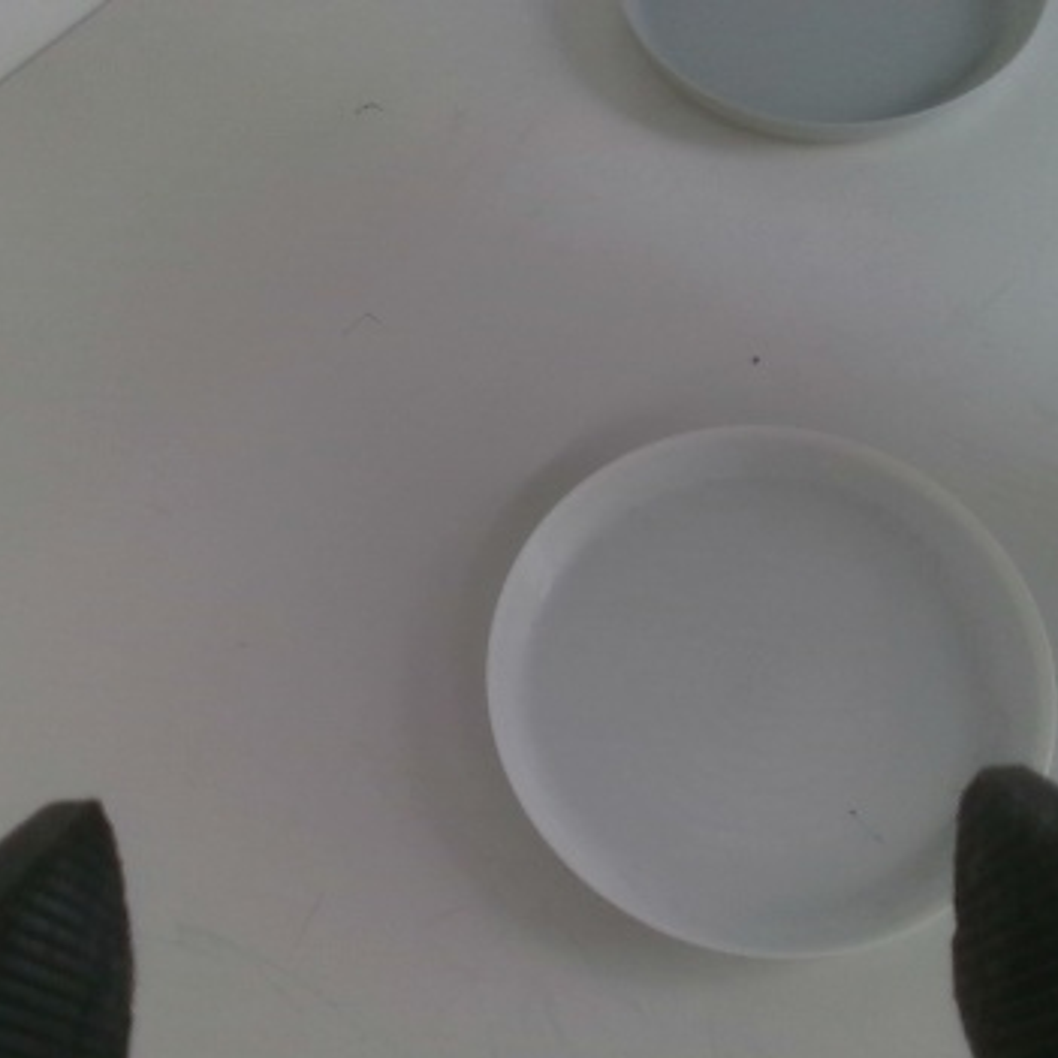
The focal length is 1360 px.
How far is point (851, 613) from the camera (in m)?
0.471
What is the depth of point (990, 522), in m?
0.498
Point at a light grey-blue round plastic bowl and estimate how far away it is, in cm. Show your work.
Pixel: (818, 70)
Edge pixels: (661, 70), (999, 70)
Span in the image = 999 - 661 = 338 px
Real span ≈ 14.5 cm
Distance = focal length · real span / span in the image = 1360 · 14.5 / 338 = 58.3 cm
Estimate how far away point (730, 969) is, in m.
0.436
